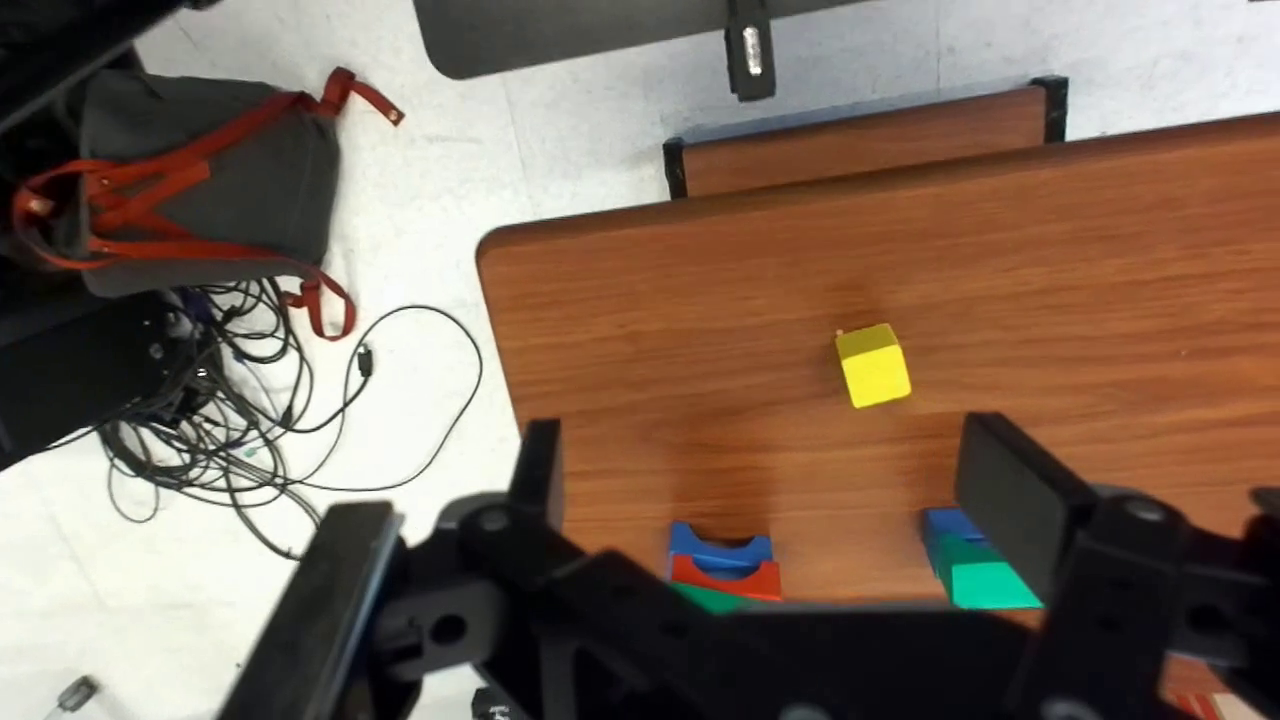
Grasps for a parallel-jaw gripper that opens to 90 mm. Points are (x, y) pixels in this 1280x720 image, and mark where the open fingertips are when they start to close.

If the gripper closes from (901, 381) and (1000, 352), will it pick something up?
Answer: No

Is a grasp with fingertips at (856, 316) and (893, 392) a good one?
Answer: Yes

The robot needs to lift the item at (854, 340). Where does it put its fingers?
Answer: [[822, 371], [917, 343]]

